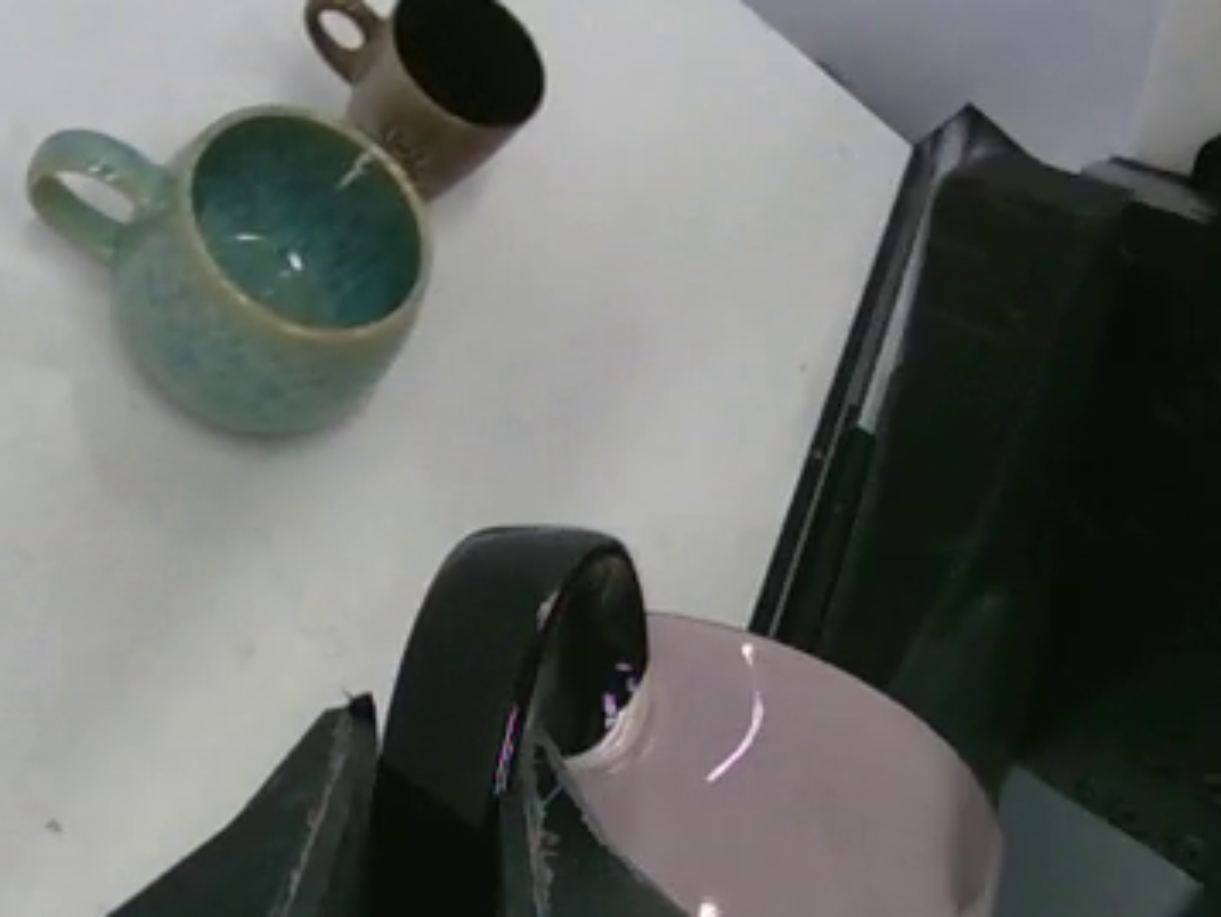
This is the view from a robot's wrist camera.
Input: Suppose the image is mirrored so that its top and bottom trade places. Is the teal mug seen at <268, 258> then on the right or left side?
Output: left
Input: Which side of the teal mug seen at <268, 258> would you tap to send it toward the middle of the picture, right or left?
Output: left
